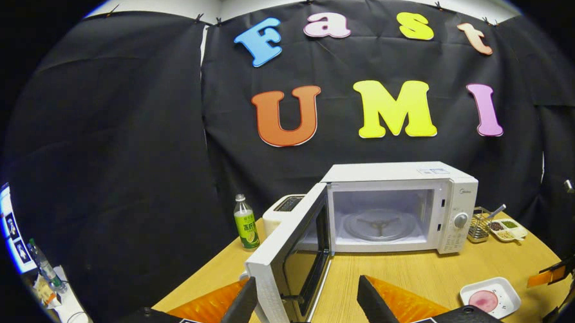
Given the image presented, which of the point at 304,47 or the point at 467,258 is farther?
the point at 304,47

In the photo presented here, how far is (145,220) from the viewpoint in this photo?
66.8 centimetres

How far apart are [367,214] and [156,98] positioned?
0.997 m

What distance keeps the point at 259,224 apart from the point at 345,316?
1.832ft

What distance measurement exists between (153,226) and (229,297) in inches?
32.18

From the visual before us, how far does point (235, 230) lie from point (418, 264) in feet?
2.842

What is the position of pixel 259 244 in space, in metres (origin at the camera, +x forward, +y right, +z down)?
(0.608, -0.095, 0.297)

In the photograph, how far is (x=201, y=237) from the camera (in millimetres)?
847

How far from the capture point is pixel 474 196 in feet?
1.095

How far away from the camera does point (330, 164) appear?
0.852 metres

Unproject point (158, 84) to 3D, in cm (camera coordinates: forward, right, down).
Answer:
(73.0, -58.4, -41.2)

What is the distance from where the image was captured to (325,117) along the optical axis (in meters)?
0.848

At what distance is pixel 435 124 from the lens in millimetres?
701

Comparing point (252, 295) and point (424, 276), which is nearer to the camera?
point (252, 295)

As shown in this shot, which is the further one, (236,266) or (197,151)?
(197,151)

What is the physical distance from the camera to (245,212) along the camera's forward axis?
57.5 centimetres

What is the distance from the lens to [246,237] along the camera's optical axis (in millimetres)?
576

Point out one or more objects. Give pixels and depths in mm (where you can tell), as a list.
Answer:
- dark window [292, 271]
- white box-shaped microwave oven [398, 213]: 577 mm
